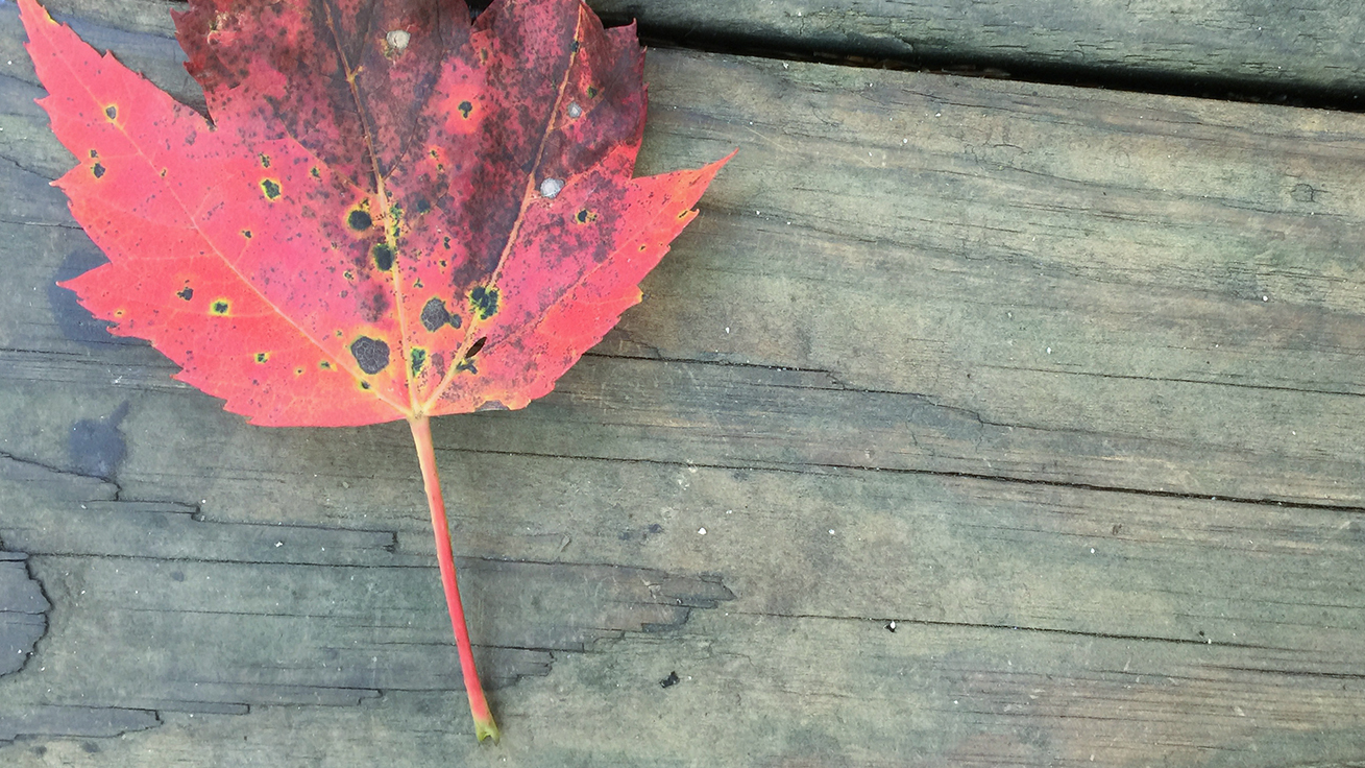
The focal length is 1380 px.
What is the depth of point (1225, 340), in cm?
21.0
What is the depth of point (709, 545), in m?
0.205
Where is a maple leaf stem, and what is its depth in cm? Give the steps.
Location: (449, 580)
Edge pixels: (416, 416), (483, 740)
Span in pixels = sqrt((483 - 416)^2 + (740 - 416)^2) = 331 px
True span: about 4.6 cm
Distance from the camera = focal length * true span / span in pixels = 1380 * 4.6 / 331 = 19.2 cm
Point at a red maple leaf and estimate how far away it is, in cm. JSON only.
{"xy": [358, 148], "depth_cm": 18.1}
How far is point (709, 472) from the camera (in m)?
0.206
